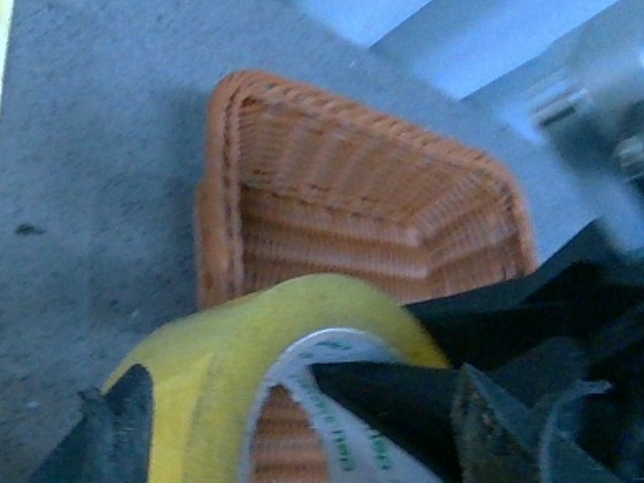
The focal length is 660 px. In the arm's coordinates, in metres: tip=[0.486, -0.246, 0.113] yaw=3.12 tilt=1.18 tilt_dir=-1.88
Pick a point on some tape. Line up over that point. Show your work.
Tape: at (203, 477)
Going straight down, the gripper lands at: (170, 447)
Offset right in the image ≈ 0.008 m
Offset up in the image ≈ -0.005 m
Image right, in the arm's axes = (cos(yaw), sin(yaw)) = (cos(3.12), sin(3.12)) = (-1.000, 0.022)
Image up, in the arm's axes = (-sin(yaw), cos(yaw)) = (-0.022, -1.000)
Move = offset right × image right + offset up × image up = 0.008 × (-1.000, 0.022) + (-0.005) × (-0.022, -1.000) = (-0.008, 0.005) m
New position = tip + move = (0.486, -0.246) + (-0.008, 0.005) = (0.478, -0.241) m
Length of the move = √((-0.008)² + 0.005²) = 0.009 m
Lined up before the move (within 0.02 m)? 0.009 < 0.02, so yes
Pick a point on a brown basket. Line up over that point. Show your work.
Brown basket: at (367, 193)
Going straight down, the gripper lands at: (170, 447)
Offset right in the image ≈ 0.194 m
Offset up in the image ≈ 0.225 m
Image right, in the arm's axes = (cos(yaw), sin(yaw)) = (cos(3.12), sin(3.12)) = (-1.000, 0.022)
Image up, in the arm's axes = (-sin(yaw), cos(yaw)) = (-0.022, -1.000)
Move = offset right × image right + offset up × image up = 0.194 × (-1.000, 0.022) + 0.225 × (-0.022, -1.000) = (-0.199, -0.221) m
New position = tip + move = (0.486, -0.246) + (-0.199, -0.221) = (0.287, -0.467) m
Length of the move = √((-0.199)² + (-0.221)²) = 0.297 m
Lined up before the move (within 0.02 m)? 0.297 ≥ 0.02, so no
